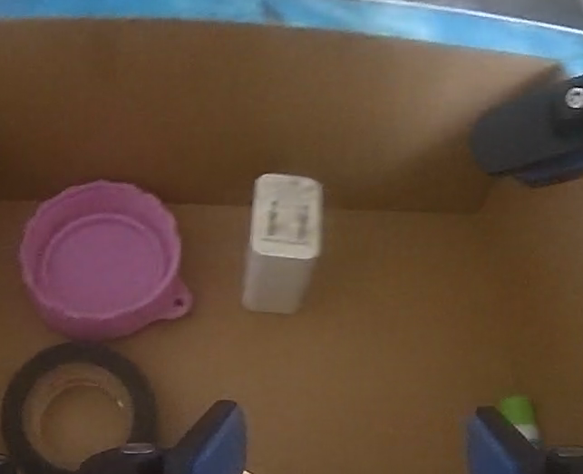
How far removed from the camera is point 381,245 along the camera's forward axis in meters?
0.333

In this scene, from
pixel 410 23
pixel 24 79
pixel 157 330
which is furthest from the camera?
pixel 410 23

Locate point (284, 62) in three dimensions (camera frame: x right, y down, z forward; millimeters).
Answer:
(-4, -69, 265)

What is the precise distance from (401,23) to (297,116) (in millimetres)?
194

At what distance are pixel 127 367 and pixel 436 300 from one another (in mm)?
148

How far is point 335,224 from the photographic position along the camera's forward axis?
0.336 metres

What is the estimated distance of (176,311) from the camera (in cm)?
28.8

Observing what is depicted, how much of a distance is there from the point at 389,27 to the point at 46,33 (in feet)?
0.859

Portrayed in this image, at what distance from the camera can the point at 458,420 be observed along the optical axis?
0.285 metres

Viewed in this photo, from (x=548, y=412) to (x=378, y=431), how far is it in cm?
7.4

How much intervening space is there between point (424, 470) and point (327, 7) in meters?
0.309

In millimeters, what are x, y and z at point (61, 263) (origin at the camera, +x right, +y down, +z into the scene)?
(-102, 11, 289)

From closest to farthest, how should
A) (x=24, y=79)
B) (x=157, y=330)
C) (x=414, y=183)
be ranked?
(x=24, y=79) → (x=157, y=330) → (x=414, y=183)

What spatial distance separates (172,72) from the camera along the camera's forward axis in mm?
265

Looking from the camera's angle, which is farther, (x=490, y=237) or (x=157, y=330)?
(x=490, y=237)

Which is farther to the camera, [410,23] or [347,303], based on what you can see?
[410,23]

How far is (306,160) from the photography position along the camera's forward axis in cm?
31.1

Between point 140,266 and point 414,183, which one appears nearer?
point 140,266

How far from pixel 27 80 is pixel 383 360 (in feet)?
0.638

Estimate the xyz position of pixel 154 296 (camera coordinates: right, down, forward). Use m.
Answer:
(-0.056, 0.024, 0.274)

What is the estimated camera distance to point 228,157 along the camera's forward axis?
1.005ft

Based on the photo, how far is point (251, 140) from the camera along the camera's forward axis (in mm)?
299

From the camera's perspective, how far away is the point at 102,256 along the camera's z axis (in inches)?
11.55
